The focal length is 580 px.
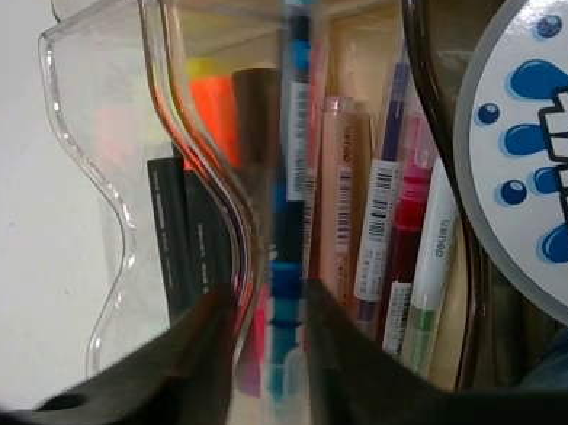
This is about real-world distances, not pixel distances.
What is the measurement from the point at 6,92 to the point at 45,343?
17.5 centimetres

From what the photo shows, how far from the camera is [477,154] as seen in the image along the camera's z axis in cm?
9.4

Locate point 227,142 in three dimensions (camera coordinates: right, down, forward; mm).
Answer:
(-20, -24, 200)

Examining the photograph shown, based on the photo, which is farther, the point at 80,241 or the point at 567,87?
the point at 80,241

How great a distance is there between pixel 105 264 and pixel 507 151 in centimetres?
28.1

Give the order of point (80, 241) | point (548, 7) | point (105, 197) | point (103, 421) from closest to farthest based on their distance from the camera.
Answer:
point (103, 421) < point (548, 7) < point (105, 197) < point (80, 241)

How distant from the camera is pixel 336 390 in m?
0.078

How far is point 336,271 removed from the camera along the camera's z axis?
0.630 ft

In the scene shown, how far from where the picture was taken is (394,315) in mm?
188

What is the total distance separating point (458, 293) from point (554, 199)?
0.095 meters

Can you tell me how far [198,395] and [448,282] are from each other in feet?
0.347

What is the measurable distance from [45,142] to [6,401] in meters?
0.245

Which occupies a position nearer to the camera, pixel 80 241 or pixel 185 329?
pixel 185 329

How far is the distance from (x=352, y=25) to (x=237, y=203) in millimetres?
71

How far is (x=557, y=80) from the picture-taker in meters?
0.085

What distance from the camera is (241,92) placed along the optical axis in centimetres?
19.4

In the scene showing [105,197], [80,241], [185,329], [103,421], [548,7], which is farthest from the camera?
[80,241]

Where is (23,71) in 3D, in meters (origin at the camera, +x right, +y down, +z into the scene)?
(-0.165, -0.089, 0.365)

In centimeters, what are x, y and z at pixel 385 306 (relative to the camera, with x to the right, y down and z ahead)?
(3.4, 3.1, 18.9)

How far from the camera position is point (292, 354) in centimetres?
18.0

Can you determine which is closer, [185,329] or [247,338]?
[185,329]

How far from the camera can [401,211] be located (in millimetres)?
181

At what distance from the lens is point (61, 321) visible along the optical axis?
0.380m
